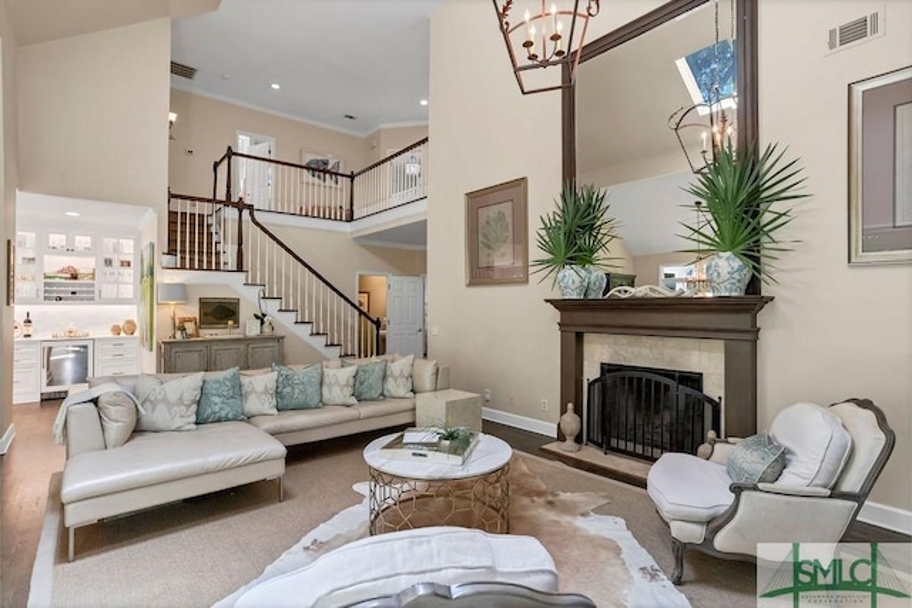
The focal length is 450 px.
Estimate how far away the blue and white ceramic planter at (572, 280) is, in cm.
420.3
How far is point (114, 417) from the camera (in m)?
2.977
